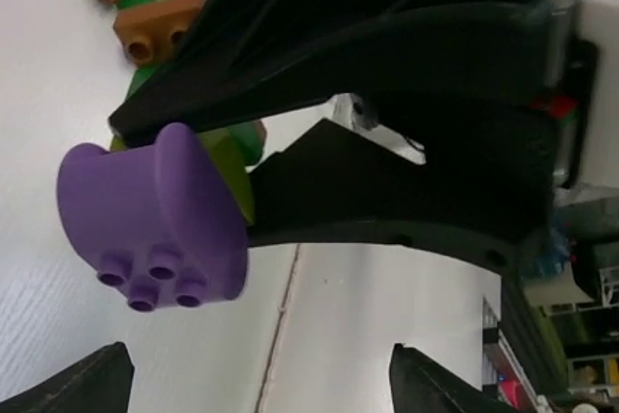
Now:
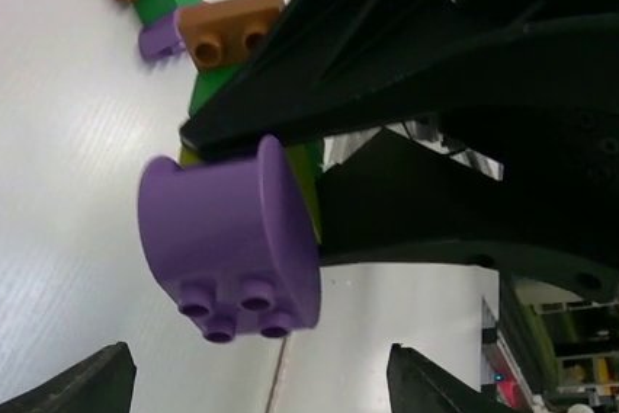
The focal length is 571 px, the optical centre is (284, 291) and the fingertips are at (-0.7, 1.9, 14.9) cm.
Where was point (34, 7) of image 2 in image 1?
[15, 9]
